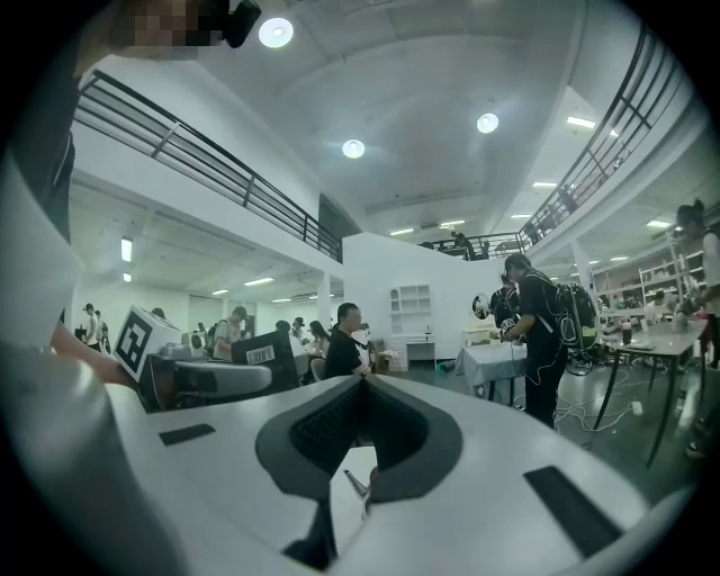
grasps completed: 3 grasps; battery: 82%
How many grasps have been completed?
3 grasps have been completed.
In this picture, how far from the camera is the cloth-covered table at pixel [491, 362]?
About 1.13 metres.
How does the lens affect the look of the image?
The wide fisheye lens bends straight lines and leaves the corners black.
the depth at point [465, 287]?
About 3.90 metres.
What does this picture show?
It is a fisheye view over a gripper in a large white hall with an upper railed level, where several people are sitting or standing around tables and equipment.
